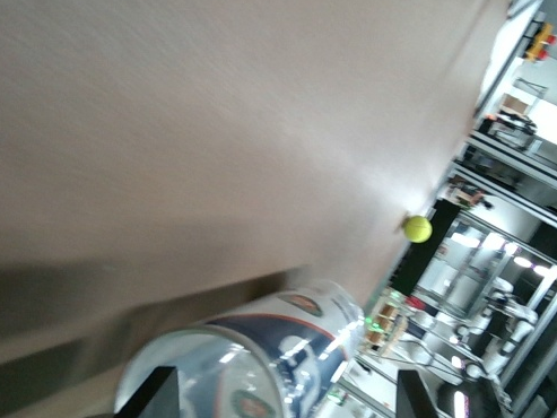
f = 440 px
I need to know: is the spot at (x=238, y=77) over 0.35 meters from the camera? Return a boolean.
False
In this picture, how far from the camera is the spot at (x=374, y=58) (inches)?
10.0 inches
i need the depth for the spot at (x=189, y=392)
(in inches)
7.3 inches
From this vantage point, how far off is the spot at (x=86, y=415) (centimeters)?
17.7 centimeters
